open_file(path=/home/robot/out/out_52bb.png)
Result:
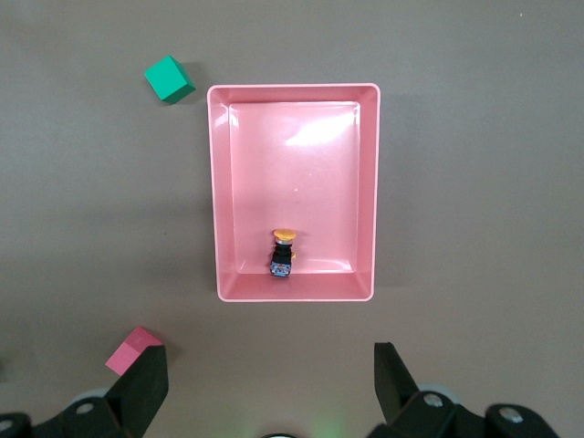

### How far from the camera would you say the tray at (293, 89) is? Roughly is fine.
500 millimeters

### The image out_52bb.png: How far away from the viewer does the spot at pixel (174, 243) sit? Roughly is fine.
633 millimeters

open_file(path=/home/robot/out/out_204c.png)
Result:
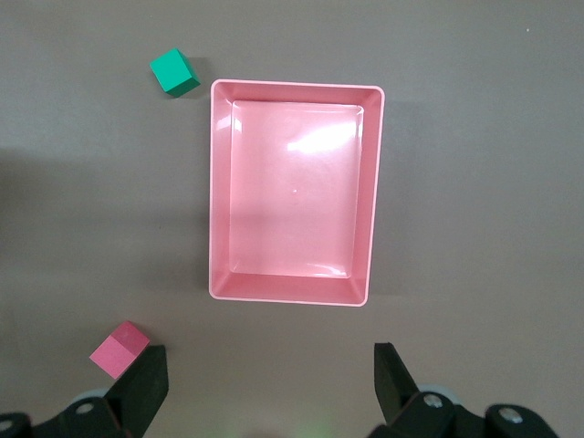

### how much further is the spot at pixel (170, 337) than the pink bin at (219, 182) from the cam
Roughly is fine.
113 millimeters

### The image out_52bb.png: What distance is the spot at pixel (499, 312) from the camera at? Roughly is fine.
650 millimeters

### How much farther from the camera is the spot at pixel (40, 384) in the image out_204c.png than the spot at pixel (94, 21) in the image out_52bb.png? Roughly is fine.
116 millimeters

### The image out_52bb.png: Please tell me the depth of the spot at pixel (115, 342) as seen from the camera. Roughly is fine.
674 millimeters

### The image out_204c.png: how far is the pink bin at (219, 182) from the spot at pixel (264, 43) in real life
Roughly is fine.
240 millimeters

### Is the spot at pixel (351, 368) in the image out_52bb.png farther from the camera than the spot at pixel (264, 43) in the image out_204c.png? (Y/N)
Y

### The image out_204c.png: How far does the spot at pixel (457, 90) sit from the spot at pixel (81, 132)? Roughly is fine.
633 millimeters

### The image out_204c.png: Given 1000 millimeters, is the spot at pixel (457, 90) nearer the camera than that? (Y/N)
Y

